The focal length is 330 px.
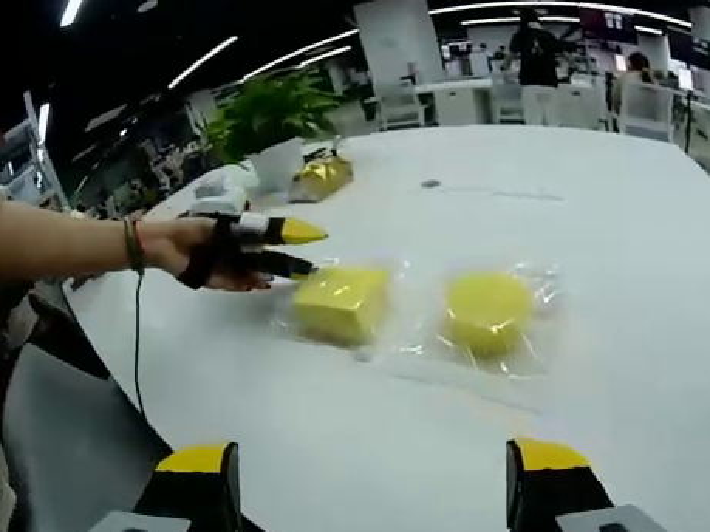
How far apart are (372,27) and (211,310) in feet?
18.852

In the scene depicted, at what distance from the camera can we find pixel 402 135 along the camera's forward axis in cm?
113.3

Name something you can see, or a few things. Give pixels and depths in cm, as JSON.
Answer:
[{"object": "potted plant", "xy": [269, 115], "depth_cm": 76.3}, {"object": "round yellow block", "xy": [488, 313], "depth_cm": 25.9}]

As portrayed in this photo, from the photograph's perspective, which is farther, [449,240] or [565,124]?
[565,124]

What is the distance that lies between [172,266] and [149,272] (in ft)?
1.611

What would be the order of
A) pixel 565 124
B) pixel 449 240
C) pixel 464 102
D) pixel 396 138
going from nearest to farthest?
1. pixel 449 240
2. pixel 396 138
3. pixel 565 124
4. pixel 464 102

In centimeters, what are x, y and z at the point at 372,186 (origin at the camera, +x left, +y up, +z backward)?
(-3.6, 17.8, -71.1)

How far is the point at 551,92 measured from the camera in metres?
2.083

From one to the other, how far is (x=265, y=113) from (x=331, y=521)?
2.766ft

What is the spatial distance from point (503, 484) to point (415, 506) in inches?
2.46

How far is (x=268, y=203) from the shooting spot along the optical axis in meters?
0.832

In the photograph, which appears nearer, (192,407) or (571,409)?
(571,409)

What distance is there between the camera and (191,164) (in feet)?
15.272

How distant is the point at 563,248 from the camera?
1.165ft

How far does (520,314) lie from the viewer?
0.247 metres

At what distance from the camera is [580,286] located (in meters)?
0.293

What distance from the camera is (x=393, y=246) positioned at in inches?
18.23

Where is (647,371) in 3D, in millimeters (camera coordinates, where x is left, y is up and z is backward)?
(-249, -82, -184)
